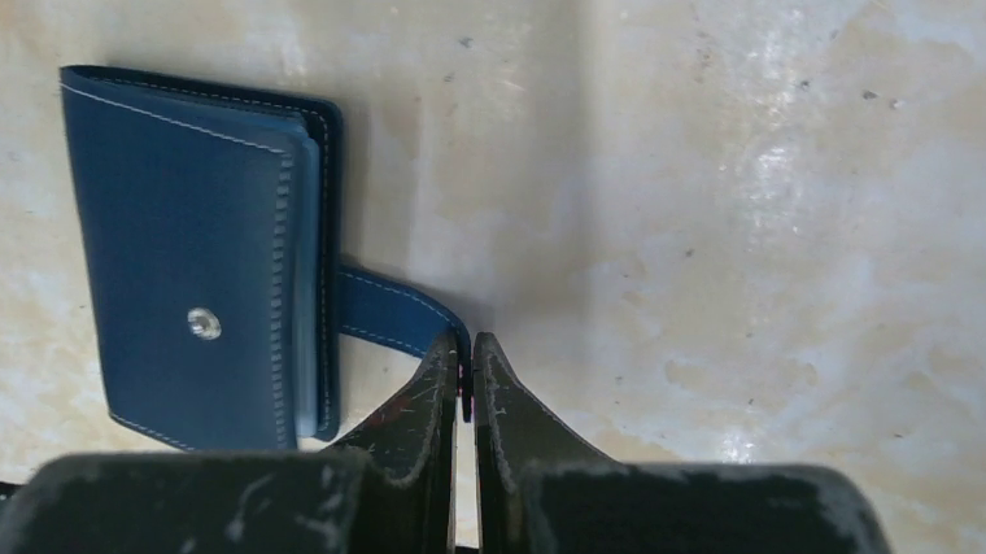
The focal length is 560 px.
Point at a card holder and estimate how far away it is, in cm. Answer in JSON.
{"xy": [206, 161], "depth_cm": 12.9}
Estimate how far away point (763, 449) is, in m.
0.150
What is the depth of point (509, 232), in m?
0.142
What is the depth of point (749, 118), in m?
0.121
